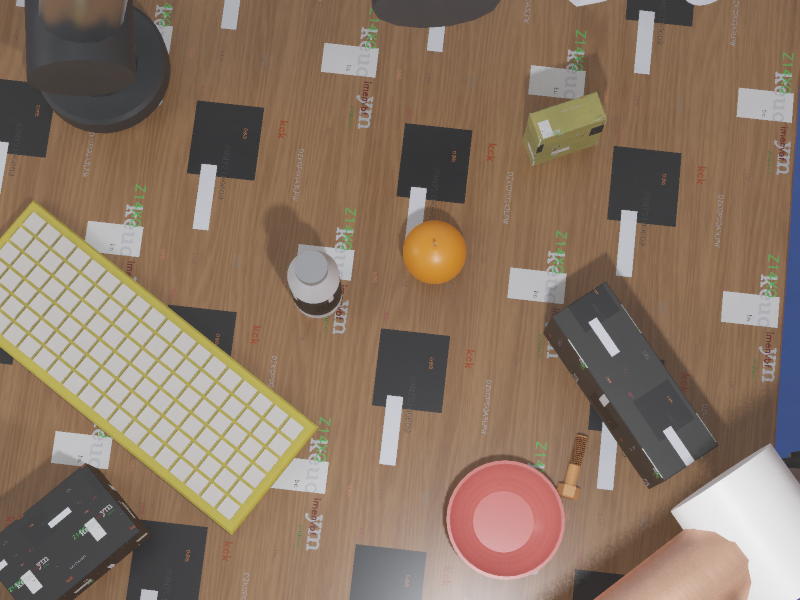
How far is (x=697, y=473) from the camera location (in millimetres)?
1545

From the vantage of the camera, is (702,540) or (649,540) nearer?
(702,540)

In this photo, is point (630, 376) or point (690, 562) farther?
point (630, 376)

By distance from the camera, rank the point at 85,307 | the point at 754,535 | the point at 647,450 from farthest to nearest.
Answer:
the point at 85,307 → the point at 647,450 → the point at 754,535

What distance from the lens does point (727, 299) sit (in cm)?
157.8

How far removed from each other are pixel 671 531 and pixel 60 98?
2.368 ft

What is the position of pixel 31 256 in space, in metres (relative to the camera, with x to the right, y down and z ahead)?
(-0.357, -0.042, 1.567)

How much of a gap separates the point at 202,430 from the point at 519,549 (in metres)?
0.32

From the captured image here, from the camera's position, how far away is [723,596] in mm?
1190

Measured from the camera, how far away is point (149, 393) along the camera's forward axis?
1.54m

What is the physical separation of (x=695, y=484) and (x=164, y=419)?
50.9 cm

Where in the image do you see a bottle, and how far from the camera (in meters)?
(315, 283), 1.455 meters

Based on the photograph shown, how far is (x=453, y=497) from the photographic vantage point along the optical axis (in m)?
1.50

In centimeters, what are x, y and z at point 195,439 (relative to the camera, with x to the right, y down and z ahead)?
(-19.4, 13.2, 153.7)

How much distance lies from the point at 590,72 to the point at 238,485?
1.763 ft

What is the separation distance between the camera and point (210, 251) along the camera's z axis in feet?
5.20

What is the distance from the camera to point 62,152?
5.265ft

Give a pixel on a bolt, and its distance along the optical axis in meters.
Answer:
(573, 471), 1.530 meters

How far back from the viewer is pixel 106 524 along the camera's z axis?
57.70 inches
